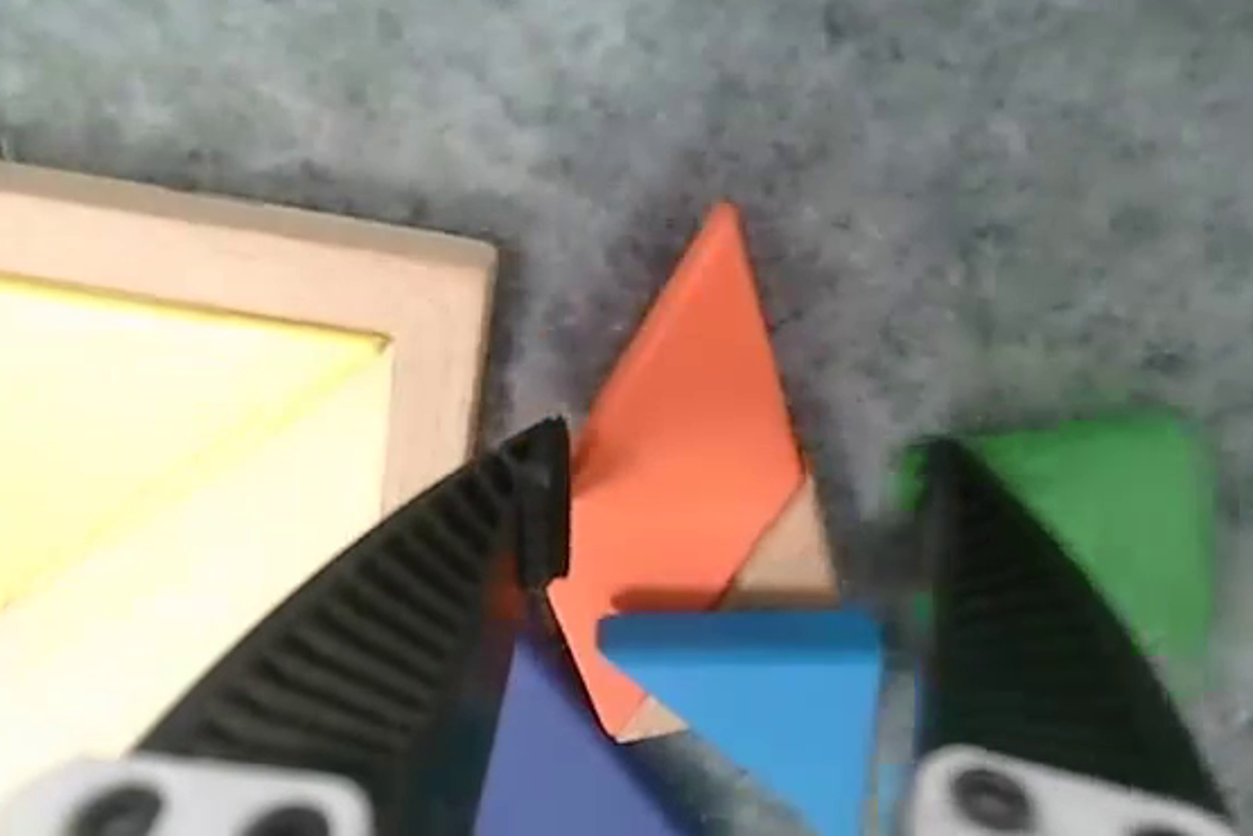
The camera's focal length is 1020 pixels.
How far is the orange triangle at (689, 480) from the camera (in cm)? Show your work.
True span ≈ 2.7 cm
Edges: (587, 418), (770, 530)
Span in pixels = √((770 - 587)² + (530 - 418)²) = 215 px
Depth = focal length × true span / span in pixels = 1020 × 2.7 / 215 = 12.8 cm
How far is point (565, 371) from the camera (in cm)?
12.6
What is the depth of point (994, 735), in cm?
8.0
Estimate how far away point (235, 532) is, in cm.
13.1
